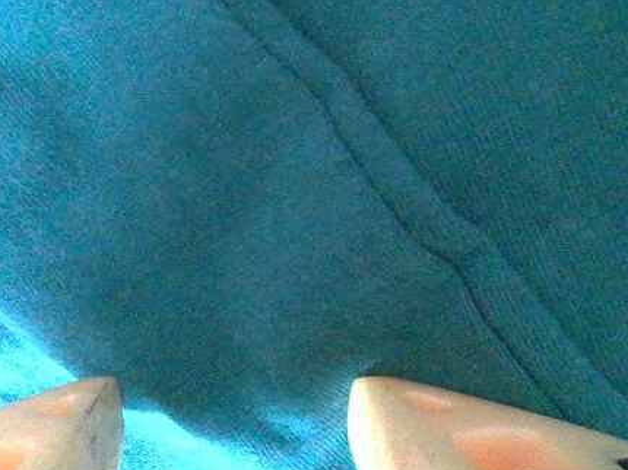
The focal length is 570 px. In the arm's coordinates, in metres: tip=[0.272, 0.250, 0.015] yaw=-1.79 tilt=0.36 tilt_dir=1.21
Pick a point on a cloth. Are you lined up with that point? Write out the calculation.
Cloth: pixel (246, 199)
Going straight down, the gripper lands at: (242, 400)
Error right in the picture ~ 0.000 m
Error up in the picture ~ 0.035 m
Picture right, in the arm's axes = (cos(yaw), sin(yaw)) = (cos(-1.79), sin(-1.79)) = (-0.217, -0.976)
Picture up, in the arm's axes = (-sin(yaw), cos(yaw)) = (0.976, -0.217)
Move = error right * picture right + error up * picture up = 0.000 * (-0.217, -0.976) + 0.035 * (0.976, -0.217) = (0.034, -0.008) m
Goal = tip + move = (0.272, 0.250) + (0.034, -0.008) = (0.306, 0.242) m
Length of the move = sqrt(0.034**2 + (-0.008)**2) = 0.035 m
Lined up (within 0.02 m)? 0.035 >= 0.02, so no
